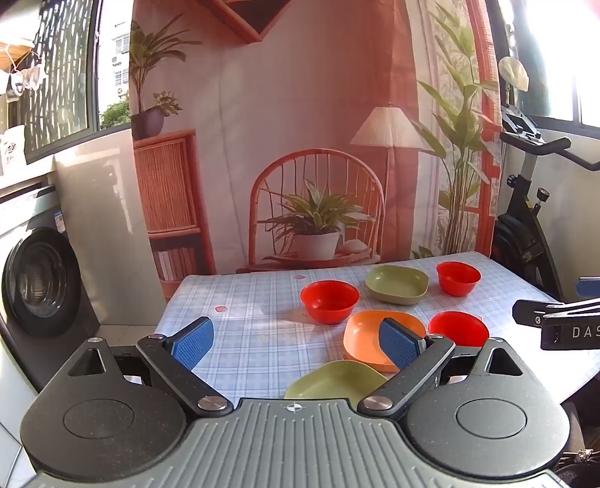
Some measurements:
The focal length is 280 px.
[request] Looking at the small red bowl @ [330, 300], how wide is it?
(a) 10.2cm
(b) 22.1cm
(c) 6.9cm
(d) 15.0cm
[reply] (a) 10.2cm
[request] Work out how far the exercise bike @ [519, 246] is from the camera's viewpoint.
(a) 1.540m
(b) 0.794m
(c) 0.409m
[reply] (b) 0.794m
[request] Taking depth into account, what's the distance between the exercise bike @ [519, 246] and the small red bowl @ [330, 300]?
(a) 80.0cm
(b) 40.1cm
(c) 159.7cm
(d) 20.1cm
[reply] (a) 80.0cm
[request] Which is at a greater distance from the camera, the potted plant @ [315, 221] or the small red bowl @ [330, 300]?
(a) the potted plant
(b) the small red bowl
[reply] (a) the potted plant
